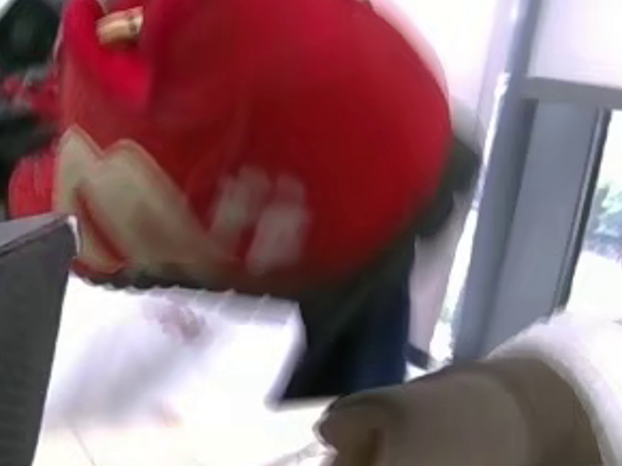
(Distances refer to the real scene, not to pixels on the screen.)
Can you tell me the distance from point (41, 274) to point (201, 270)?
3.00 inches

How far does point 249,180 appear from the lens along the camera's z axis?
15.4 cm

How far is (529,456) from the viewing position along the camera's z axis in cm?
22.4

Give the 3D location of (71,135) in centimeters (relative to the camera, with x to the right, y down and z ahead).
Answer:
(-5.0, -2.0, 17.1)

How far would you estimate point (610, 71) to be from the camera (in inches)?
39.34

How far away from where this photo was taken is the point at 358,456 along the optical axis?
24.1cm

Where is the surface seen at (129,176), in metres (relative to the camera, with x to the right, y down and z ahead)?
(-0.035, -0.011, 0.160)

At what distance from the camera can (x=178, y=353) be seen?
0.963m

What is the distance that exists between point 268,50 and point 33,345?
7.5 cm

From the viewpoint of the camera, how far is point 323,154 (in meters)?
0.152

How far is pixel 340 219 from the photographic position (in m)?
0.156

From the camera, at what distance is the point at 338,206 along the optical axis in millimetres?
155

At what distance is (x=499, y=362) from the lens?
0.247 meters

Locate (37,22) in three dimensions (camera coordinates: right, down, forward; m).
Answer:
(-0.103, -0.080, 0.310)

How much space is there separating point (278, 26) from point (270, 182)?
0.028m
